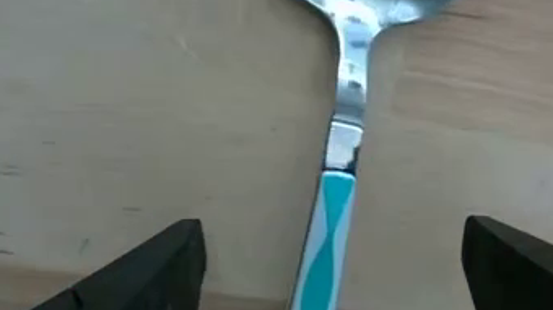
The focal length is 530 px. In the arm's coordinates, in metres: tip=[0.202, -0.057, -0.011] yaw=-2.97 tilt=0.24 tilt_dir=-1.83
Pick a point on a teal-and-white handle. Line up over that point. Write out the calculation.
Teal-and-white handle: at (321, 292)
Where the gripper would land: (344, 249)
Error right in the image ≈ -0.005 m
Error up in the image ≈ -0.009 m
Image right, in the arm's axes = (cos(yaw), sin(yaw)) = (cos(-2.97), sin(-2.97)) = (-0.985, -0.171)
Image up, in the arm's axes = (-sin(yaw), cos(yaw)) = (0.171, -0.985)
Move = error right * image right + error up * image up = -0.005 * (-0.985, -0.171) + (-0.009) * (0.171, -0.985) = (0.003, 0.010) m
Target = tip + move = (0.202, -0.057) + (0.003, 0.010) = (0.205, -0.047) m
Distance to move = sqrt(0.003^2 + 0.010^2) = 0.010 m
Lined up to begin with (within 0.02 m)? 0.010 < 0.02, so yes
